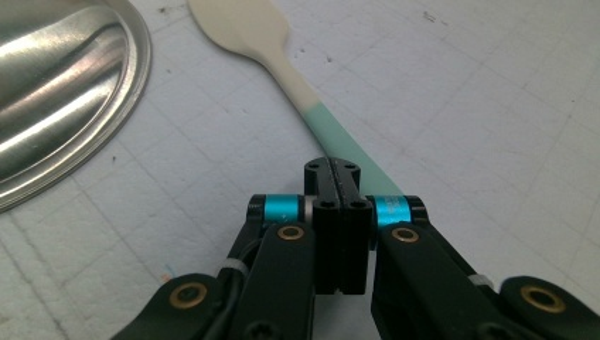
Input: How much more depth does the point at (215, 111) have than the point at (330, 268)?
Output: approx. 5.3 centimeters
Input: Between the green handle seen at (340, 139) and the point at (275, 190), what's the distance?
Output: approx. 3.6 centimeters
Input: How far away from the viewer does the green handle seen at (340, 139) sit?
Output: approx. 12.7 centimeters
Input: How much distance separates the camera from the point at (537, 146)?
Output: approx. 13.8 centimeters
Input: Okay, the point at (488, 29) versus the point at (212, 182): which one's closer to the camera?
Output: the point at (212, 182)
